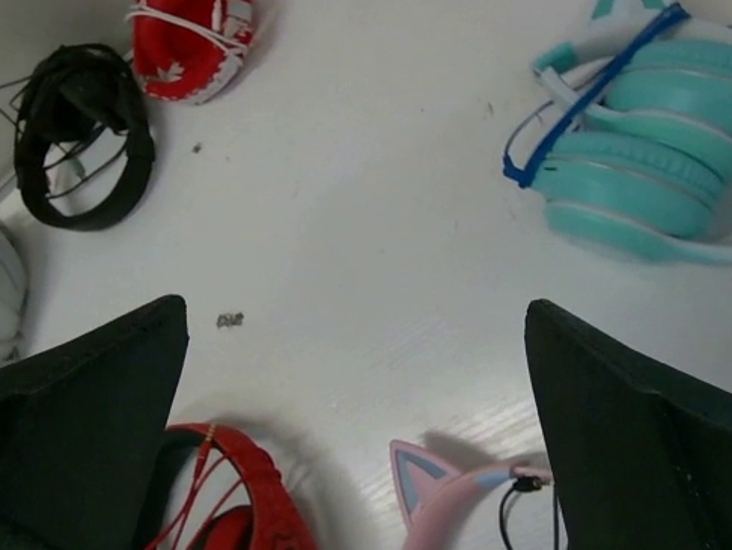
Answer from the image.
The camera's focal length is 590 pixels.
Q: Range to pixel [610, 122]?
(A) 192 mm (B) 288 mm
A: (B) 288 mm
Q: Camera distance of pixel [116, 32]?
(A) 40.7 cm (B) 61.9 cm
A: (B) 61.9 cm
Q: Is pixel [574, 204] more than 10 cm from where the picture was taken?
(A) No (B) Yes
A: (B) Yes
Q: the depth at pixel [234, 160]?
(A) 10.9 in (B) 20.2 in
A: (B) 20.2 in
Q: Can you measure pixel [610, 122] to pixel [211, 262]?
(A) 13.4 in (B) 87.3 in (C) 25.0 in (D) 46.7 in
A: (A) 13.4 in
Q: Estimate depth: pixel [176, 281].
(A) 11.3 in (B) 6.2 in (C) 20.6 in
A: (C) 20.6 in
